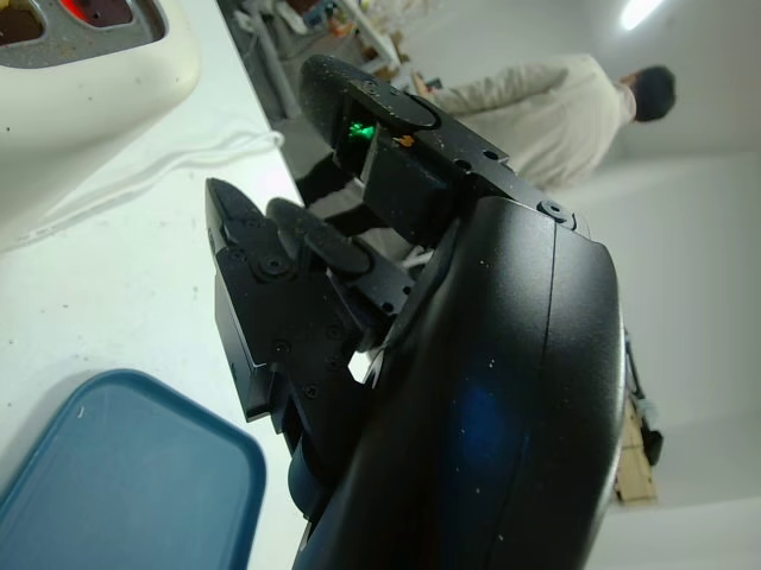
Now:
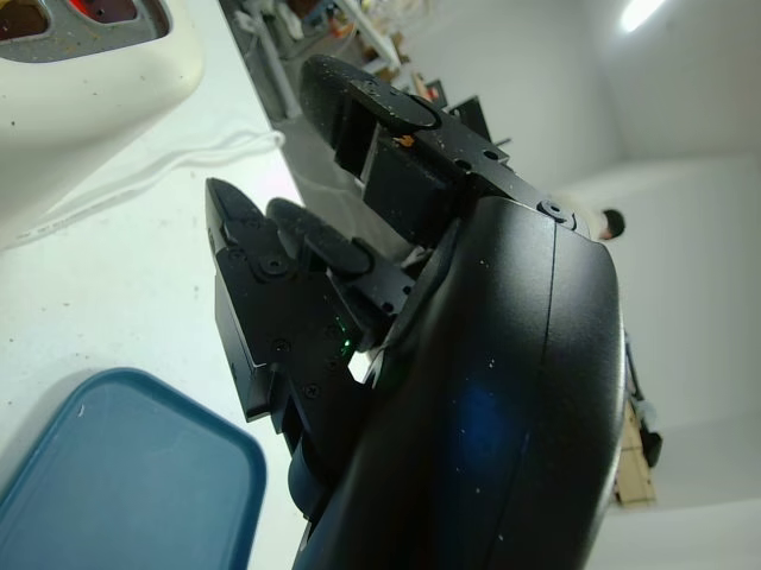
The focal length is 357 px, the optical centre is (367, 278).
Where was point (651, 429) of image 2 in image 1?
[651, 427]
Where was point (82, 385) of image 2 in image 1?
[81, 386]
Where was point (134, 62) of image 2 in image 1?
[130, 65]
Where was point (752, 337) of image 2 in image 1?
[753, 335]
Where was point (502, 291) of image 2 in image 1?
on the gripper
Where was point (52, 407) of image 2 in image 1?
[52, 409]
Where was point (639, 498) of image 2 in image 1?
[640, 496]
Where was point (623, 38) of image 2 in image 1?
[622, 36]
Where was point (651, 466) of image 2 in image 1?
[651, 464]
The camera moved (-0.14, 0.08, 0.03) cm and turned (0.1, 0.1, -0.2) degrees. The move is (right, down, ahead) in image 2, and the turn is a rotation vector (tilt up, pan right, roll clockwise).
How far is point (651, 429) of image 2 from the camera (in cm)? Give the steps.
Same point in image 1: (651, 427)
Lens distortion: small
Corrected for the turn = (651, 427) rotated by (-0.1, -0.1, 0.2) degrees = (650, 429)
Parallax in x = 650 - 651 = -1 px, too small to triangulate
Depth ≈ 359.6 cm
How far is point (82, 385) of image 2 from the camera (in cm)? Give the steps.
Same point in image 1: (81, 386)
Lens distortion: small
Corrected for the turn = (81, 386) rotated by (-0.1, -0.1, 0.2) degrees = (79, 386)
Parallax in x = 79 - 82 = -3 px, too small to triangulate
Depth ≈ 21.4 cm
